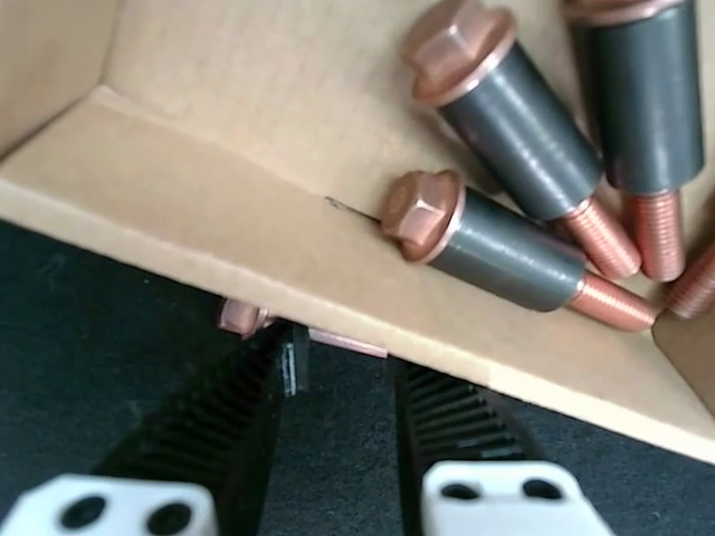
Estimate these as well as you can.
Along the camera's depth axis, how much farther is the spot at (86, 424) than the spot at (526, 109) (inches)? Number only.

1.9

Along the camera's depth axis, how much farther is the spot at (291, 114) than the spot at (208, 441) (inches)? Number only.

1.0

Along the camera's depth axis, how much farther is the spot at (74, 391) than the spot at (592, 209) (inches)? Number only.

1.0

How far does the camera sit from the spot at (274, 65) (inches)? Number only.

4.3

